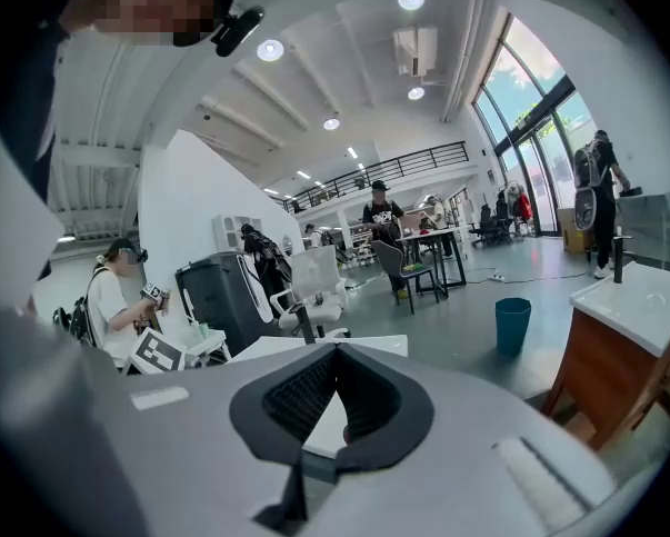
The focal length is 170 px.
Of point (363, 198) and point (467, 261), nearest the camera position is point (467, 261).
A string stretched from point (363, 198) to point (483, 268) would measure four hundred seventy-four centimetres.
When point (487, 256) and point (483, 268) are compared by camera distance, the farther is point (487, 256).
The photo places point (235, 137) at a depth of four hundred sixty-seven centimetres.
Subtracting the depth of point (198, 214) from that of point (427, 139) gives two hundred twenty-seven centimetres.
